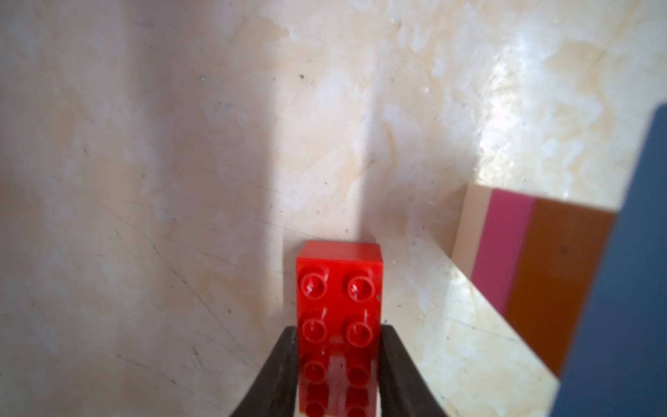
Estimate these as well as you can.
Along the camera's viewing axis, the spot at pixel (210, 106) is 101 millimeters out.
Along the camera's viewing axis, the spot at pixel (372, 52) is 90 millimeters out.
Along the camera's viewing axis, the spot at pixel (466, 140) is 91 millimeters out.
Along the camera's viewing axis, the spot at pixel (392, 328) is 91 millimeters out.
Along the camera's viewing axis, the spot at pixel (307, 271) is 82 millimeters out.
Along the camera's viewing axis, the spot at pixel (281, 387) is 67 millimeters out.
